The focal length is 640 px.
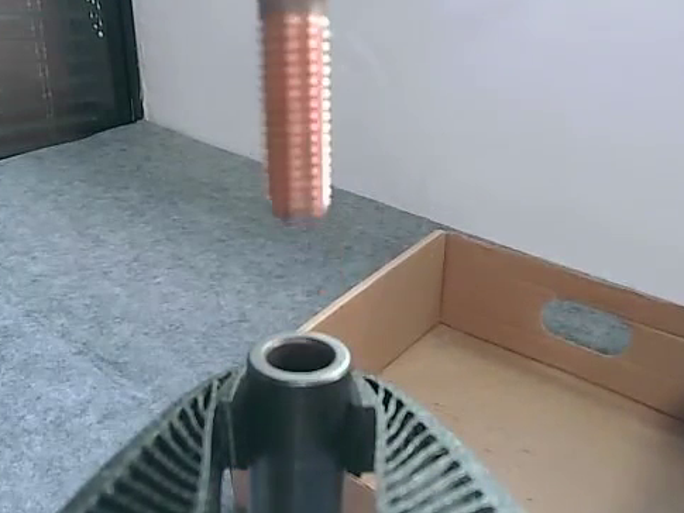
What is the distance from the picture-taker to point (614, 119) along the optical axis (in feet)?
1.42

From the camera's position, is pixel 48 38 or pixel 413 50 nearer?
pixel 413 50

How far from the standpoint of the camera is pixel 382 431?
10.0 cm

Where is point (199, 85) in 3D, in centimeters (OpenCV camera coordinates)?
(-15.8, -19.1, 72.1)

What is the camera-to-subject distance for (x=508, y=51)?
0.46m

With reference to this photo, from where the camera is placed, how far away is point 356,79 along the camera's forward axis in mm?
563

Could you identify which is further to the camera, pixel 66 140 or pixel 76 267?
pixel 66 140

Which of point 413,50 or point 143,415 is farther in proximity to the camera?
point 413,50

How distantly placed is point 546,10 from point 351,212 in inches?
9.27

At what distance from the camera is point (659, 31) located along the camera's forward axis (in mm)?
395

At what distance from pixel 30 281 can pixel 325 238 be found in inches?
8.86

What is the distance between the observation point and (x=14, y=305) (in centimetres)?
44.7

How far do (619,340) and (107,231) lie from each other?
1.344ft

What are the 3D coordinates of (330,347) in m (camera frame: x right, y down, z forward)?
(-0.002, 0.017, 0.121)

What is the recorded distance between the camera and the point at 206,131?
742 mm

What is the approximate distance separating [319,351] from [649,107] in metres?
0.37

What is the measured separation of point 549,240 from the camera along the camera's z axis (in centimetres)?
49.4
